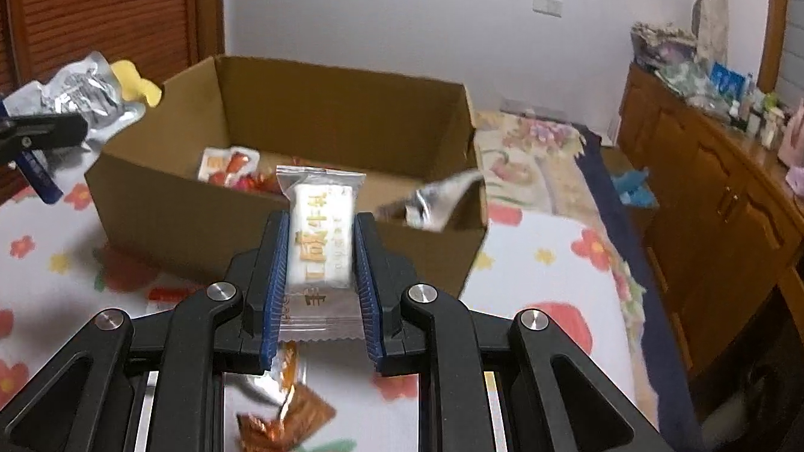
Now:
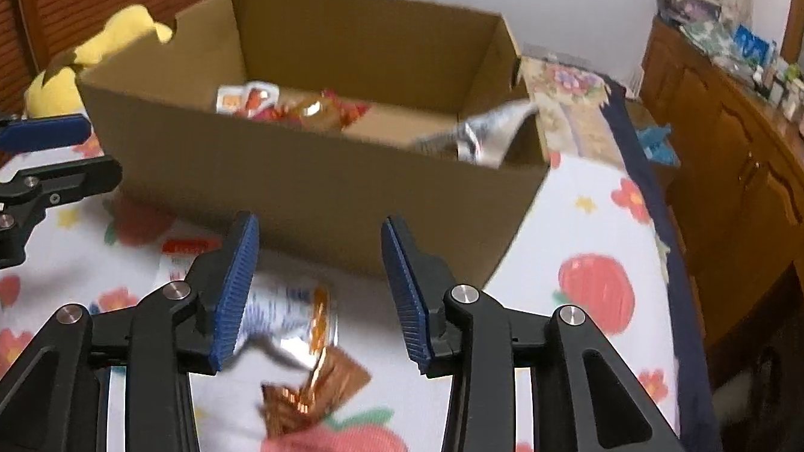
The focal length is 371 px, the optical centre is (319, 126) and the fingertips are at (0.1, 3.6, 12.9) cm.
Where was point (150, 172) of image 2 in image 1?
[138, 229]
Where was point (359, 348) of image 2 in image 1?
[325, 387]
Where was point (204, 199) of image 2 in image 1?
[188, 254]
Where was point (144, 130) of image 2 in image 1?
[135, 191]
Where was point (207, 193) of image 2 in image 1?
[190, 249]
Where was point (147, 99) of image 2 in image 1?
[137, 163]
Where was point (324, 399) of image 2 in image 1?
[293, 430]
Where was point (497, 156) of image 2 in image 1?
[441, 221]
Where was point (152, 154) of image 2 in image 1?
[141, 213]
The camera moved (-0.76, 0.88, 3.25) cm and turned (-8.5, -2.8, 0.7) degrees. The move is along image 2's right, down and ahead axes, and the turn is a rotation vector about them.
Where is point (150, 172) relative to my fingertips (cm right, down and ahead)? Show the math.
In image 1: (138, 229)
Lens distortion: too large to triangulate
Estimated depth ≈ 25.1 cm
Right of the camera ≈ -12.4 cm
Down from the camera ≈ 3.4 cm
From the fingertips = (right, down, depth) - fingertips = (-12.4, 3.4, 25.1) - (0.1, 3.6, 12.9) = (-12.5, -0.2, 12.2) cm
If I closed now, would that point be between the fingertips? no
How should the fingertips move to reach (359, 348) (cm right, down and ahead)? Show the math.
In image 1: (325, 387)
Lens distortion: too large to triangulate
Estimated depth ≈ 19.5 cm
Right of the camera ≈ 2.5 cm
Down from the camera ≈ 13.5 cm
From the fingertips = (right, down, depth) - fingertips = (2.5, 13.5, 19.5) - (0.1, 3.6, 12.9) = (2.4, 9.9, 6.6) cm
If I closed now, would that point be between the fingertips? no
